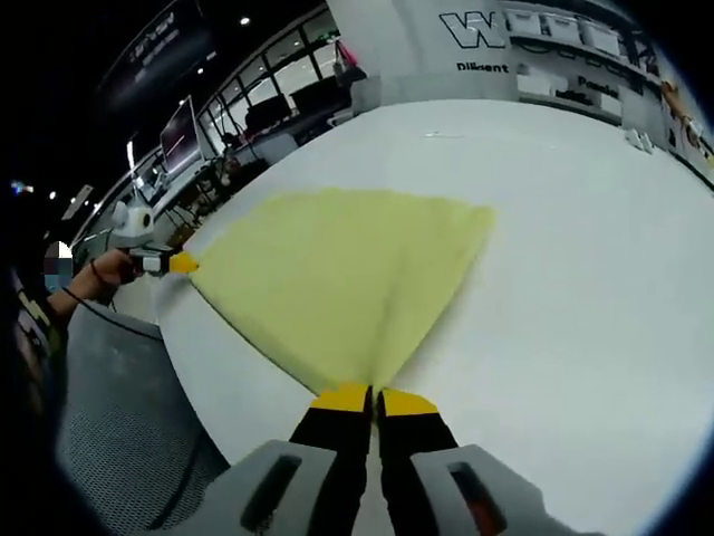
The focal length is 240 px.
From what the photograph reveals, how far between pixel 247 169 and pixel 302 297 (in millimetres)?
2619

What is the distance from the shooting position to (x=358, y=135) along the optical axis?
55.6cm

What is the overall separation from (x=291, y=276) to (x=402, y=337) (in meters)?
0.128

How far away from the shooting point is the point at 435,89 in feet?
2.655

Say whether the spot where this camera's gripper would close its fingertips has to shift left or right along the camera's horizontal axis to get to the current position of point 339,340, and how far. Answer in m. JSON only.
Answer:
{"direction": "left", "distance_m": 0.032}

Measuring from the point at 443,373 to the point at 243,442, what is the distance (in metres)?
0.149

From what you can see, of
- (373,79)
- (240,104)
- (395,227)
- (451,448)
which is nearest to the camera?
(451,448)

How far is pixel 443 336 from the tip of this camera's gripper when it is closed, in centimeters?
4.2

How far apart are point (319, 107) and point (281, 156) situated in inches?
36.94

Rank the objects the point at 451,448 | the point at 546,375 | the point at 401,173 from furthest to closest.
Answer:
1. the point at 401,173
2. the point at 546,375
3. the point at 451,448

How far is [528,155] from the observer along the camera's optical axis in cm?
27.0

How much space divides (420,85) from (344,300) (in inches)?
45.86

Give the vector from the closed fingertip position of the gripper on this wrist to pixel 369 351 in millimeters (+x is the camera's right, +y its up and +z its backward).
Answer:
(-12, 10, -16)

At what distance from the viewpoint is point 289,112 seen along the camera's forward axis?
2349mm

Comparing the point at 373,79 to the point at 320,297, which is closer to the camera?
the point at 320,297

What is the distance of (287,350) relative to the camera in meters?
0.164

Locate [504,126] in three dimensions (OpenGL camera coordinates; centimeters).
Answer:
(30.0, 34.2, -38.3)

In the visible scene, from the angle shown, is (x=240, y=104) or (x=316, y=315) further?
(x=240, y=104)

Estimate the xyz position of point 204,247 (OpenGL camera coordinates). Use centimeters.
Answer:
(-32.3, 6.2, -37.3)

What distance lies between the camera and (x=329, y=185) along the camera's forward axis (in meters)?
0.349

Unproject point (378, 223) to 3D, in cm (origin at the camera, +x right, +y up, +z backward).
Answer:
(0.8, 5.6, -23.3)

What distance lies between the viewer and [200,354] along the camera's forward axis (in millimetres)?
190

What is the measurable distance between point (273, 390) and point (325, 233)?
167 mm

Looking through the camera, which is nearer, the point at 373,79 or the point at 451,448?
the point at 451,448

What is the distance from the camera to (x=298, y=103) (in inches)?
109.86

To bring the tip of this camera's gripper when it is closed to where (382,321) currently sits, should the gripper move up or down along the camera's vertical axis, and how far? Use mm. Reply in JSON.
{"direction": "up", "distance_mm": 27}

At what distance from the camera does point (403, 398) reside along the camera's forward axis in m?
0.093
